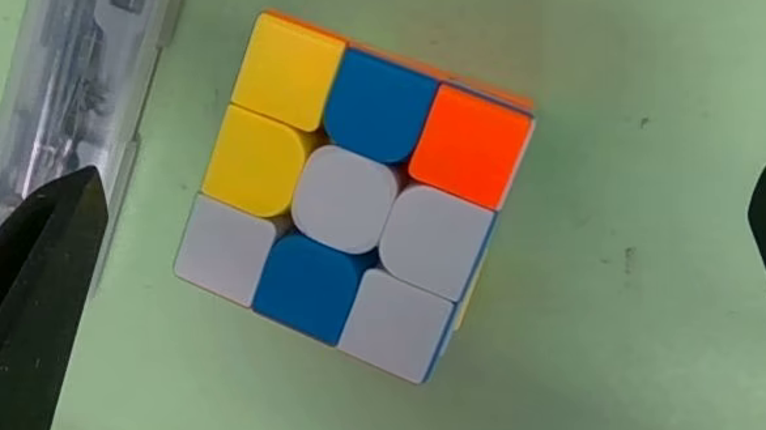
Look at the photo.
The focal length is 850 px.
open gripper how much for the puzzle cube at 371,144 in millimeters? Approximately 58 millimeters
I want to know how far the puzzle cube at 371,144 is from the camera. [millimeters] Approximately 162 millimeters
